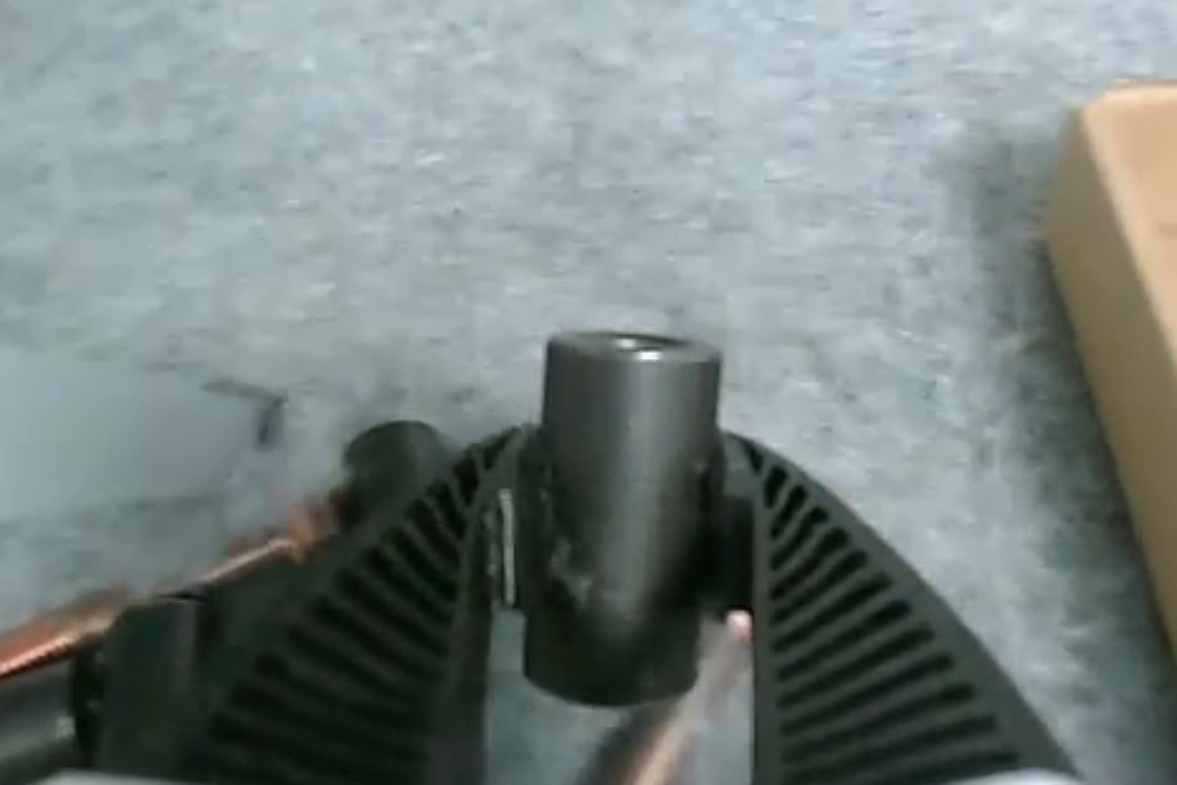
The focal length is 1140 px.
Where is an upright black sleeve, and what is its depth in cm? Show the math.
Location: (616, 507)
Edge pixels: (515, 519), (725, 519)
Size in pixels = 725 - 515 = 210 px
Real size: about 2.2 cm
Depth = focal length * real size / size in pixels = 1140 * 2.2 / 210 = 11.9 cm
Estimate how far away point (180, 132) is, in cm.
28.3
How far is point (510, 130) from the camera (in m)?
0.284
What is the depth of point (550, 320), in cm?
24.3
